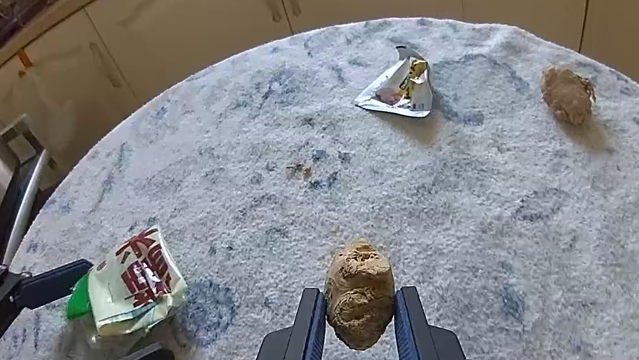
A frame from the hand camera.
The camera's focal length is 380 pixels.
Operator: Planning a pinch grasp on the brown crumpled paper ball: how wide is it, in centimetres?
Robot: 2.2
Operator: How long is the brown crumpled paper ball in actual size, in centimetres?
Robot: 3.6
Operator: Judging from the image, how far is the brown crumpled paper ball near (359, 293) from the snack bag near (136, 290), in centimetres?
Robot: 8.8
